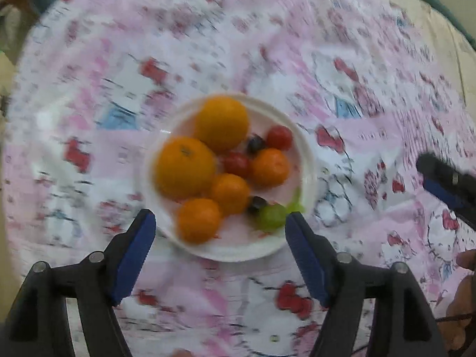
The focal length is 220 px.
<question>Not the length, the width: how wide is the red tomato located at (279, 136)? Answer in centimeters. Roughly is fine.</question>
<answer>3 centimeters</answer>
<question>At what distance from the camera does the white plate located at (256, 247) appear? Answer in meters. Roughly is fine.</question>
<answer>0.20 meters</answer>
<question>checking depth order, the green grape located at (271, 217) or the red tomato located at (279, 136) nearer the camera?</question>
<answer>The green grape</answer>
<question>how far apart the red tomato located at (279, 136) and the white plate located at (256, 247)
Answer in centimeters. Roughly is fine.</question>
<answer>12 centimeters</answer>
